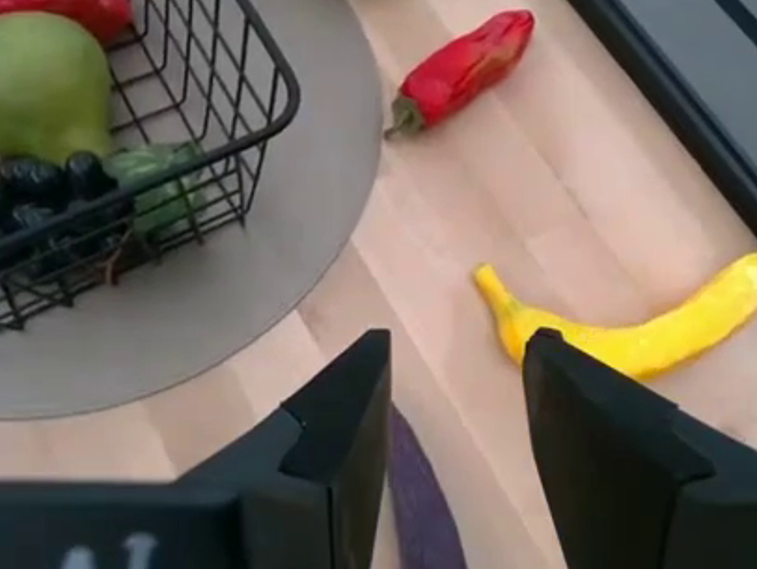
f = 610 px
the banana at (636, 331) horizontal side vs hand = Right
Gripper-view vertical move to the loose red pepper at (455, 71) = Up
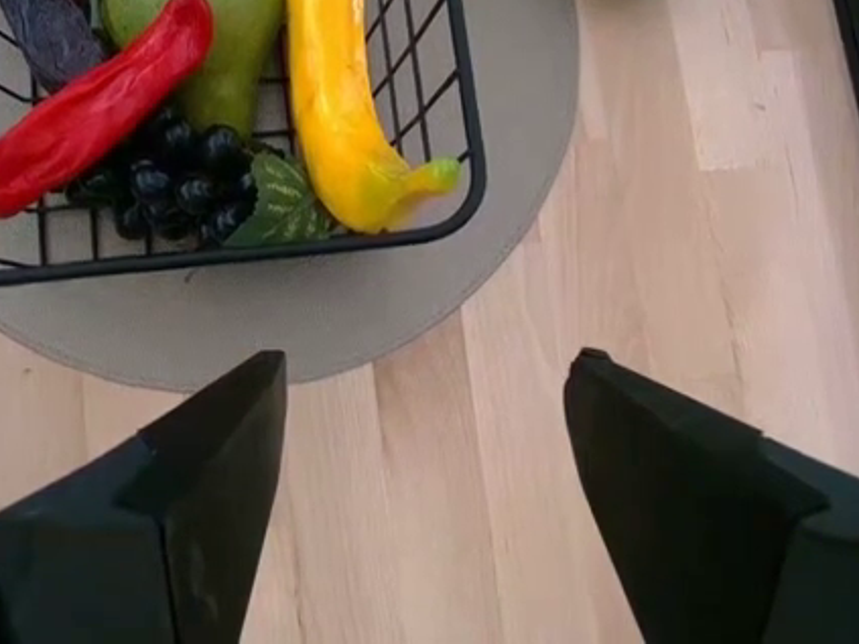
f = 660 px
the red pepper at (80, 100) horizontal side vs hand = Left
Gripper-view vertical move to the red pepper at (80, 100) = Up
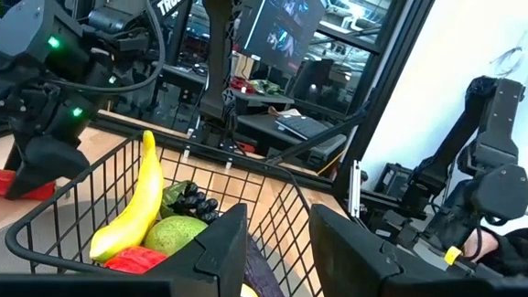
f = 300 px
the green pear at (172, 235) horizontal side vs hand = Left
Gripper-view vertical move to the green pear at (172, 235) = Down
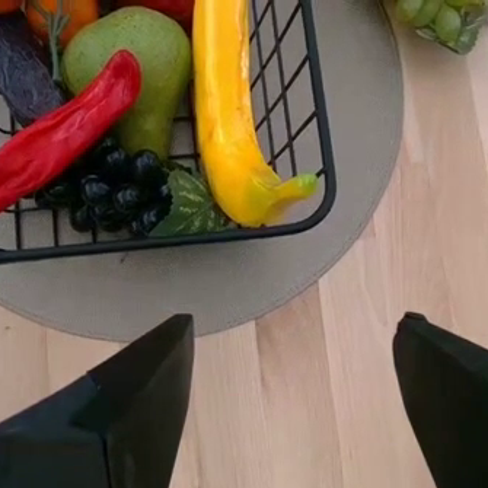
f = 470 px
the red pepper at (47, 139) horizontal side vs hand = Left
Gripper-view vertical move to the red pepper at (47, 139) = Up
